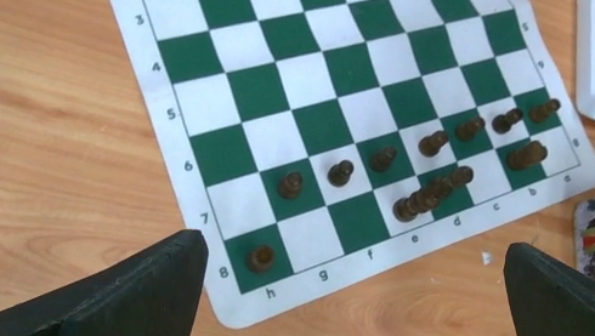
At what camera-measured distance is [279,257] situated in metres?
0.35

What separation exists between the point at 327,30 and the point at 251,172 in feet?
0.42

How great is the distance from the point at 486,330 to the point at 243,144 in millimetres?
219

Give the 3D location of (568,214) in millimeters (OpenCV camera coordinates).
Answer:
(221, 37, 403)

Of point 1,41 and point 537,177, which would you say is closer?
point 1,41

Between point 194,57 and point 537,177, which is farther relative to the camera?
point 537,177

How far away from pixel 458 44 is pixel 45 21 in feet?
1.00

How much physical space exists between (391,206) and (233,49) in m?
0.16

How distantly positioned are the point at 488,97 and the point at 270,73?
0.18 meters

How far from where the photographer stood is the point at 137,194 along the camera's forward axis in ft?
1.14

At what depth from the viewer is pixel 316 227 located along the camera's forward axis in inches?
14.21

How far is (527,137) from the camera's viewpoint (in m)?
0.41

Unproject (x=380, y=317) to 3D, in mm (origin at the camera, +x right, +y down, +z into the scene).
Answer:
(58, 103, 353)

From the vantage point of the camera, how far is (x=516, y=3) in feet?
1.46

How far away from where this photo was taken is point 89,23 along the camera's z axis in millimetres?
373

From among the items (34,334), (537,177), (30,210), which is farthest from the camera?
(537,177)

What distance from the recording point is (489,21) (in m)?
0.43

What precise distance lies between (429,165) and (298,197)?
0.10 meters

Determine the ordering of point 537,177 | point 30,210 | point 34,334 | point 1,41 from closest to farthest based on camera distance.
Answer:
point 34,334 < point 30,210 < point 1,41 < point 537,177

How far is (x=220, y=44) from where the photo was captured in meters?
0.39

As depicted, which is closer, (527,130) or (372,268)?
(372,268)

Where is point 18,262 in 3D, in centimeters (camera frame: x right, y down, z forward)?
(-16.2, 5.6, 32.4)

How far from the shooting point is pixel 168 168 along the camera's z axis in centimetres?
35.4
